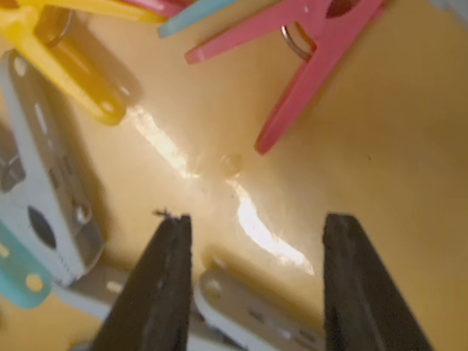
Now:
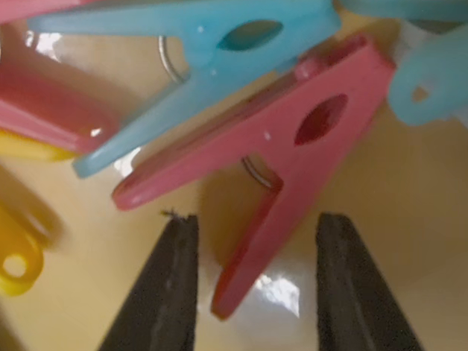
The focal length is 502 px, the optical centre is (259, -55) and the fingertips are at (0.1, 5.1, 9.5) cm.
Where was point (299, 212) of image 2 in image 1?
[325, 74]
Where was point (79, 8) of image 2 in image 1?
out of view
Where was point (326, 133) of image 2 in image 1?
[349, 10]
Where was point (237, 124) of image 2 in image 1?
out of view
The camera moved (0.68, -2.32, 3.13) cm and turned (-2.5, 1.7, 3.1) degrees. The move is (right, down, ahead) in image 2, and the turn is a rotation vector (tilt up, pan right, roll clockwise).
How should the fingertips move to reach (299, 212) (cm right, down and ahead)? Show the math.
In image 1: (325, 74)
Lens distortion: small
Without the rotation = (325, 74) rotated by (2.5, -1.7, -3.1) degrees = (316, 47)
Shift in y = 47 - 212 = -165 px
Pixels from centre = 47 - (-55) = 102 px
Depth = (focal length * move down - pixels from centre * move ahead) / shift = (502 * (-2.32) - 102 * 3.13) / (-165) = (-1164.64 - 319.26) / (-165) = -1483.9 / (-165) = 9.0 cm
Right of the camera ~ 0.7 cm
Down from the camera ~ 4.4 cm
From the fingertips = (right, down, depth) - fingertips = (0.7, 4.4, 9.0) - (0.1, 5.1, 9.5) = (0.6, -0.7, -0.5) cm
Between the fingers? yes
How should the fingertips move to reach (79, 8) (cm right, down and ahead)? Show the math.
In image 1: out of view, so can't triangulate
Estimated depth ~ 9.2 cm
Right of the camera = (x - centre x) * depth / focal length = (79 - 259) * 9.2 / 502 = -3.3 cm
Down from the camera = (y - centre y) * depth / focal length = (8 - (-55)) * 9.2 / 502 = 1.2 cm
From the fingertips = (right, down, depth) - fingertips = (-3.3, 1.2, 9.2) - (0.1, 5.1, 9.5) = (-3.4, -3.9, -0.3) cm
Between the fingers? no
